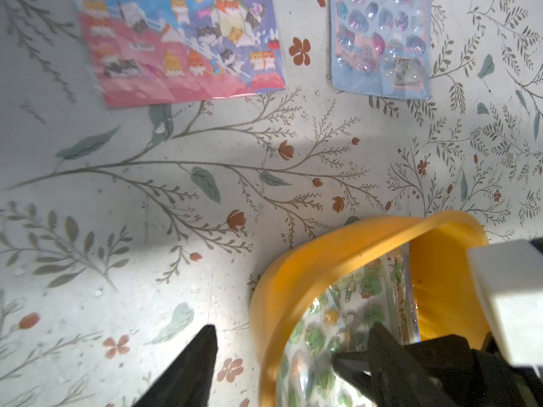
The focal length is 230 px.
### What direction, left or right, puts the gripper in line with the bluish sticker sheet at pixel (381, 30)?
To reach the bluish sticker sheet at pixel (381, 30), the hand has to go right.

### Tell me the horizontal and vertical moves to align the end effector with the top pink cat sheet at pixel (171, 50). Report lengths in cm. No need to be exact.
For the TCP to aim directly at the top pink cat sheet at pixel (171, 50), the required in-plane correction is 6 cm left and 10 cm up.

### Robot self-check: advance 18 cm in gripper direction; still short of the top pink cat sheet at pixel (171, 50)?
No.

### What distance separates the bluish sticker sheet at pixel (381, 30) from the camera, in cm? No need to be exact.
The estimated depth of the bluish sticker sheet at pixel (381, 30) from the camera is 17 cm.

### Before grasping, in my camera's picture, do I need to go up or down to point straight at the bluish sticker sheet at pixel (381, 30)?
In the gripper's camera frame, the direction toward the bluish sticker sheet at pixel (381, 30) is up.

